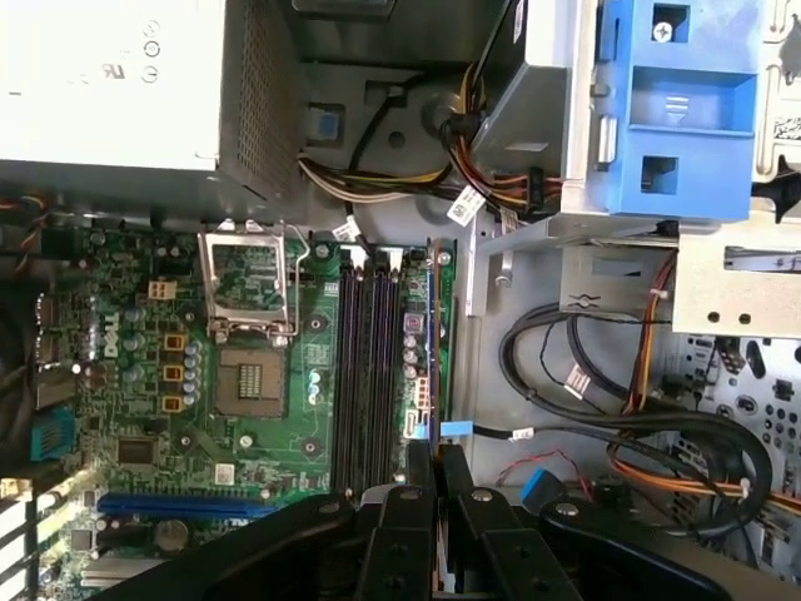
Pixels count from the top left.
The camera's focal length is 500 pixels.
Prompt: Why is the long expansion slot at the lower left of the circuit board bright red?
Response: It is not red; it is blue.

Prompt: Ignore everything else; how wide is the square metal CPU socket at (250, 376) (cm)?
Response: 4.0 centimetres

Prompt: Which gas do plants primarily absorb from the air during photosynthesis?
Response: Carbon dioxide.

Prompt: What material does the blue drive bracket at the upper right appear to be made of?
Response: It appears to be made of plastic.

Prompt: Tell me the distance from the viewpoint to the motherboard at (313, 415). [cm]
Response: 30.0 centimetres

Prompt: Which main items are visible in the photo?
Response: A circuit board, a power supply, cables, a blue bracket, a memory module and a gripper.

